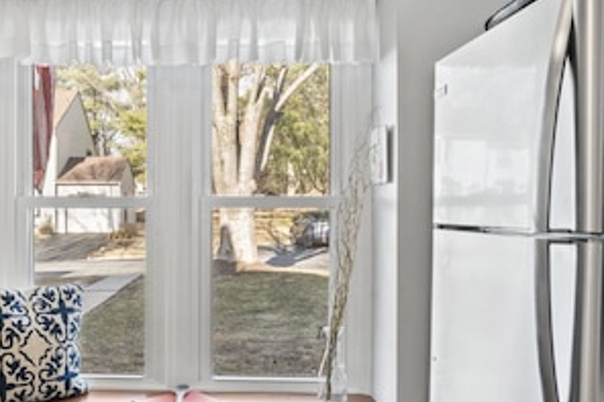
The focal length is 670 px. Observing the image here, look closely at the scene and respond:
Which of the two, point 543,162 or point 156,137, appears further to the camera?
point 156,137

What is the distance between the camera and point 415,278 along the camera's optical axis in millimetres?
2213

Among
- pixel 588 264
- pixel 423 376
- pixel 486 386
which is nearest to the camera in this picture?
pixel 588 264

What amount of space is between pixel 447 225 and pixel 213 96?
106 centimetres

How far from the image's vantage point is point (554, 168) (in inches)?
54.2

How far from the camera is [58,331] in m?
2.22

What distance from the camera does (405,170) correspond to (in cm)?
221

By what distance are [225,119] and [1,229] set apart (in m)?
0.94

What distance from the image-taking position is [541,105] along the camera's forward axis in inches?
55.0

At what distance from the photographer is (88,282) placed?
2.45 m

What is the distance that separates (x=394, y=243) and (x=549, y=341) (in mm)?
866

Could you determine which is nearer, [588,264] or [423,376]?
[588,264]

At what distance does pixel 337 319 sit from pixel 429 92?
0.80 meters

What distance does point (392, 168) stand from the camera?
223 cm

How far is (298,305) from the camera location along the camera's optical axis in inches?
99.9

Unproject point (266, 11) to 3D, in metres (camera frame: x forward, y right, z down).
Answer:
(2.31, -0.13, -0.65)

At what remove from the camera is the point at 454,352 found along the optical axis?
184cm

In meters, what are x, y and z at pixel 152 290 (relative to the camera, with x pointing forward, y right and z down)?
(2.47, -0.57, 0.34)

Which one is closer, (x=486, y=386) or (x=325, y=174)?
(x=486, y=386)

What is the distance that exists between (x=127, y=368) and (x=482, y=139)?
155cm

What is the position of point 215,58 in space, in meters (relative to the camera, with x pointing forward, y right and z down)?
(2.30, -0.31, -0.49)

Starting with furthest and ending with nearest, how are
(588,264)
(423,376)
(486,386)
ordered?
1. (423,376)
2. (486,386)
3. (588,264)

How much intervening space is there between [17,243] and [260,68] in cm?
113
